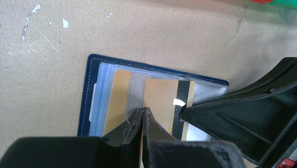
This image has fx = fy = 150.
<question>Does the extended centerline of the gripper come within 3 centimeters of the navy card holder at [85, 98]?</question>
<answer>No</answer>
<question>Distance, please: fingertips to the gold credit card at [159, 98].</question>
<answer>2.4 centimeters</answer>
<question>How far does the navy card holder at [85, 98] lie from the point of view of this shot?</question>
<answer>14.2 centimeters</answer>
